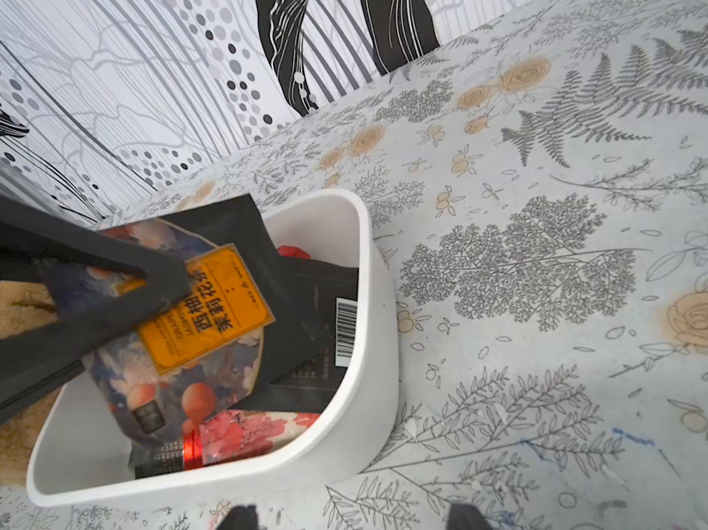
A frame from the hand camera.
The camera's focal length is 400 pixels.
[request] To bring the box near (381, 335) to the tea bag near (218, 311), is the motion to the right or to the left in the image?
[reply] left
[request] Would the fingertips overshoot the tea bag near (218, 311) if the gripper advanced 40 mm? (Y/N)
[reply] N
